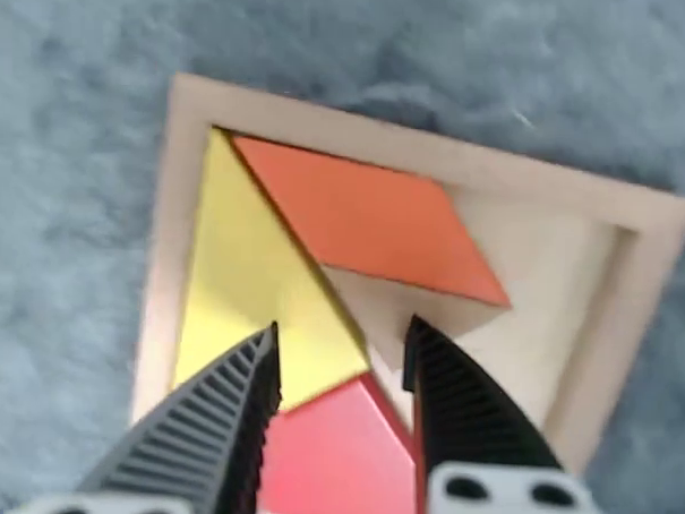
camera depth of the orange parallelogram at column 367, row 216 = 4.8 inches
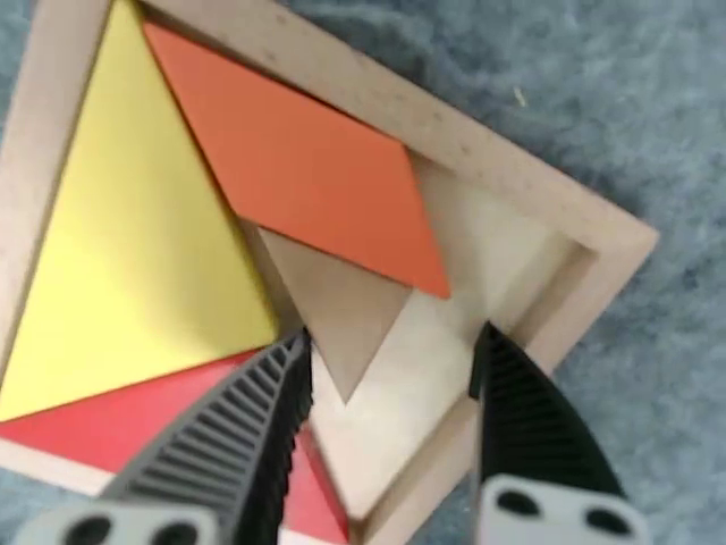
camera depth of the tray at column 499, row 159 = 3.9 inches
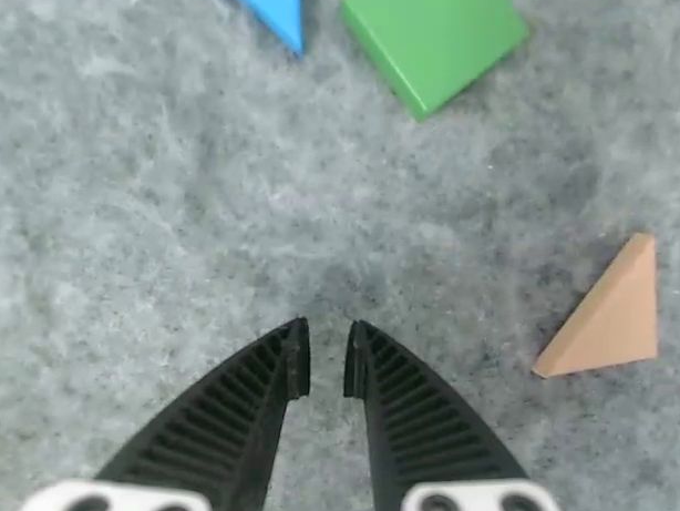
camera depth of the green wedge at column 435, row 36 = 4.9 inches
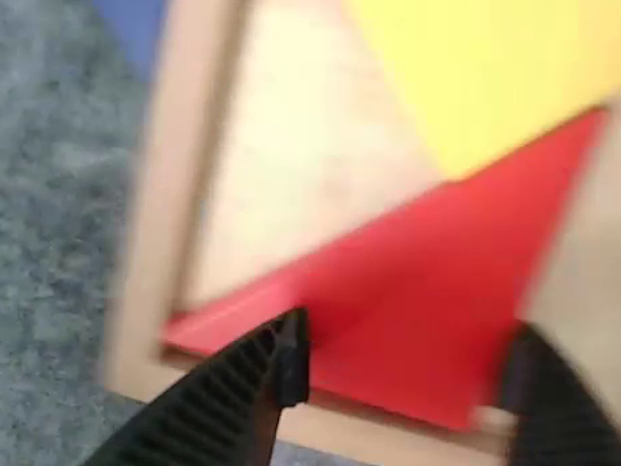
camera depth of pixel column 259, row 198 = 4.9 inches
